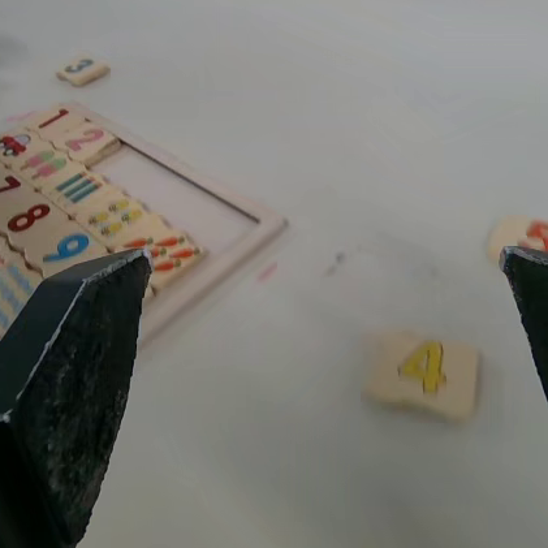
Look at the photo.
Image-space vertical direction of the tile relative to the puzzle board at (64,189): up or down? down
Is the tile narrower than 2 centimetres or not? nope
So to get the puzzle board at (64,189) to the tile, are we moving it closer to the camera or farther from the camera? closer
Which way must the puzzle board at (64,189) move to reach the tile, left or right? right
